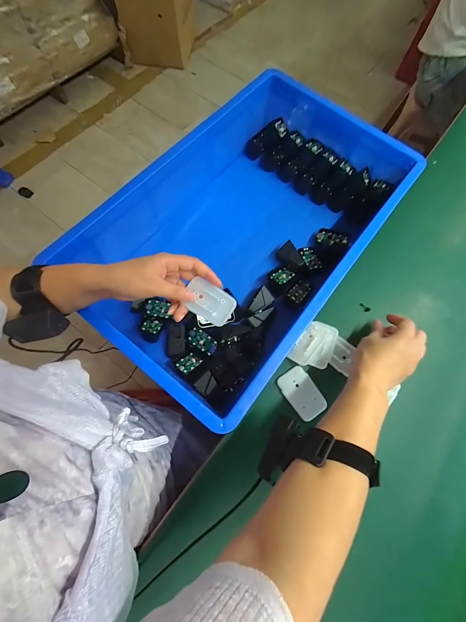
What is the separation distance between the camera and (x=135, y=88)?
1.48 m

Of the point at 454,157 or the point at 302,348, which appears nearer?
the point at 302,348

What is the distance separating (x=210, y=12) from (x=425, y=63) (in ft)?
4.20

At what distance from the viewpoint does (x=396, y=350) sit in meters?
0.31

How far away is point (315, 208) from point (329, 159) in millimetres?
103

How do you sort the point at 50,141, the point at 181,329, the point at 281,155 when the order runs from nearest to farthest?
the point at 181,329 < the point at 281,155 < the point at 50,141

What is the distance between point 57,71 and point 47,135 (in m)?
0.28

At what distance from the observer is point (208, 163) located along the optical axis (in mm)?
575

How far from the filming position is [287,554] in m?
0.19

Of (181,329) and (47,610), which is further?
(181,329)

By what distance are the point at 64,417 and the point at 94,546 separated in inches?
3.65

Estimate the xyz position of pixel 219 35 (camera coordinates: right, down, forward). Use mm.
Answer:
(-75, -1544, 1465)

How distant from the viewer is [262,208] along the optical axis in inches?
25.94

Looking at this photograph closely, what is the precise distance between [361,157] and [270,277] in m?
0.34

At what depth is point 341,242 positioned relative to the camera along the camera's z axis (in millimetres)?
561

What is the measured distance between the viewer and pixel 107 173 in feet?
4.33

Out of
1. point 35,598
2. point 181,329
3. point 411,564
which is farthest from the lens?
point 181,329

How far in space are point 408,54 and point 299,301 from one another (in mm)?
1533

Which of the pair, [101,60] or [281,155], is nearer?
[281,155]

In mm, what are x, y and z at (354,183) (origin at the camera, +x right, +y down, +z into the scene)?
(258, -270, 556)

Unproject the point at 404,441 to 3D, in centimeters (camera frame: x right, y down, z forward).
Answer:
(25.4, 19.2, 38.6)

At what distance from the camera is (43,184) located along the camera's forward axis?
1.24 metres

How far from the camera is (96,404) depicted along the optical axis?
0.26 metres
